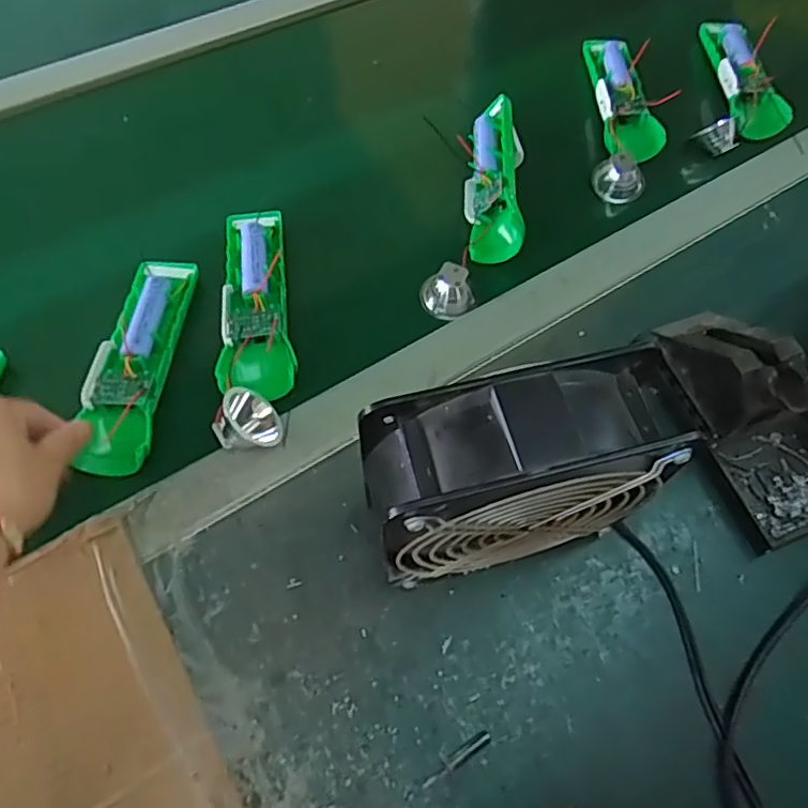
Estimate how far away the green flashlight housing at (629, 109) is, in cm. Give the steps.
Edges: (610, 39), (640, 164)
True span ≈ 11.6 cm
Span in the image = √((640 - 610)² + (164 - 39)²) = 129 px
Focal length ≈ 650 px
Depth = focal length × true span / span in the image = 650 × 11.6 / 129 = 58.4 cm
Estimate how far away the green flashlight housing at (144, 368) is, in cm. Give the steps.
Edges: (159, 262), (100, 476)
True span ≈ 15.1 cm
Span in the image = √((159 - 100)² + (476 - 262)²) = 222 px
Depth = focal length × true span / span in the image = 650 × 15.1 / 222 = 44.2 cm
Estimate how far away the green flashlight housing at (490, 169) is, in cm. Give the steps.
Edges: (491, 102), (497, 264)
True span ≈ 13.2 cm
Span in the image = √((497 - 491)² + (264 - 102)²) = 162 px
Depth = focal length × true span / span in the image = 650 × 13.2 / 162 = 53.0 cm
